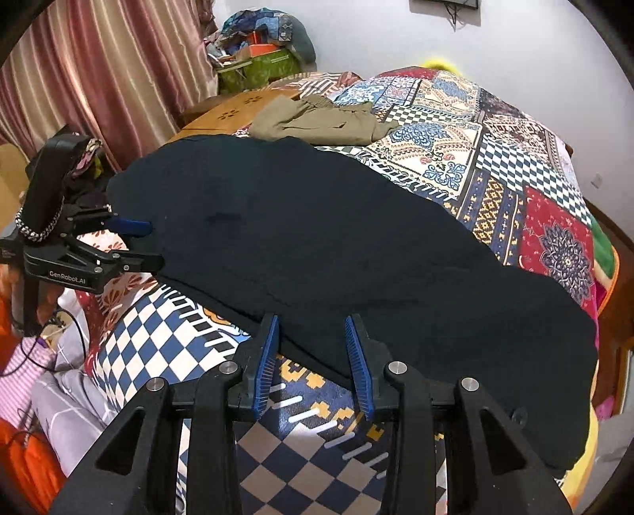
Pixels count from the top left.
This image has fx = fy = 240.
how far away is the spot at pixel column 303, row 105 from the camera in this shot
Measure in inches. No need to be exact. about 18in
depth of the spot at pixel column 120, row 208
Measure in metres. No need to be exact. about 0.26m
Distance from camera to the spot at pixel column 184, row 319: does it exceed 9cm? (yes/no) yes
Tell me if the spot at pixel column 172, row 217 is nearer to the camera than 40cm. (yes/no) yes
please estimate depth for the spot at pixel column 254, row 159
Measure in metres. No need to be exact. about 0.29m
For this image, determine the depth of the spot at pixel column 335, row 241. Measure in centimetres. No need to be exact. about 19cm
